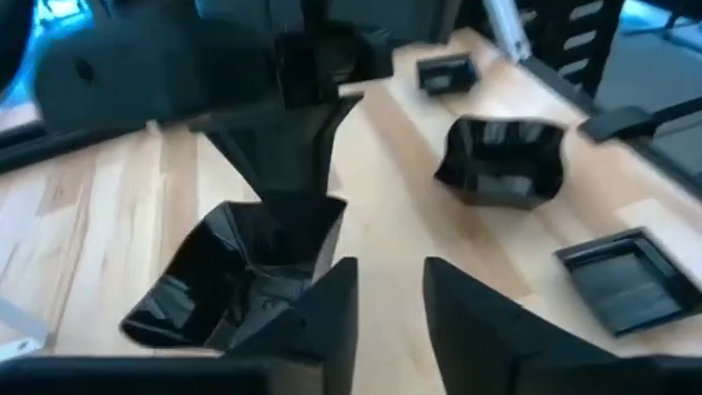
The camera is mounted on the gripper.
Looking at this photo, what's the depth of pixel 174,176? Around 0.421 metres.
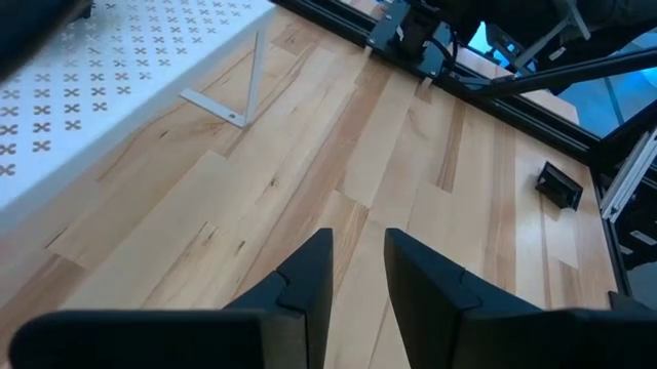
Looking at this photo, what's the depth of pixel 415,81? Around 0.531 metres.
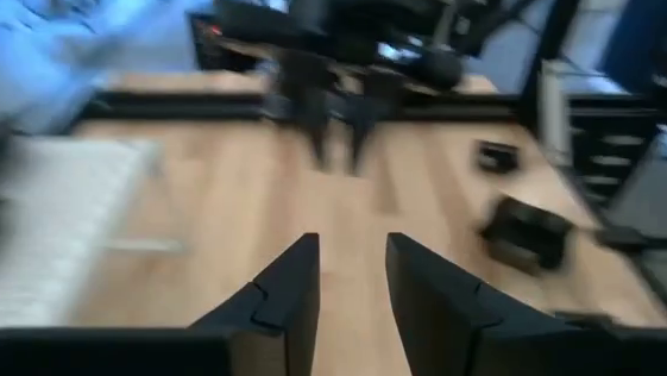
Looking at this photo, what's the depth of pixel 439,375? Around 0.073 metres.
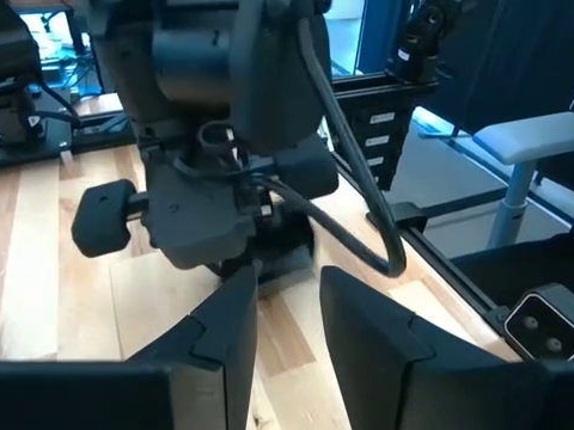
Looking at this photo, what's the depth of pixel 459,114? Around 2.327 metres.
